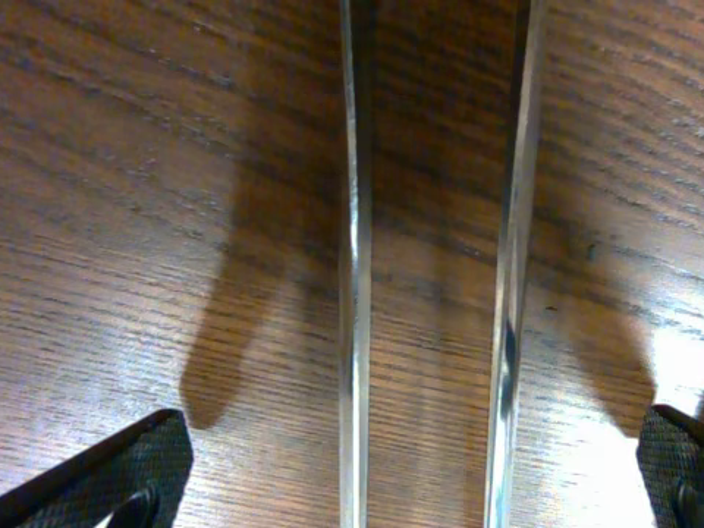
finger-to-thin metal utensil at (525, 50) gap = 7.2 centimeters
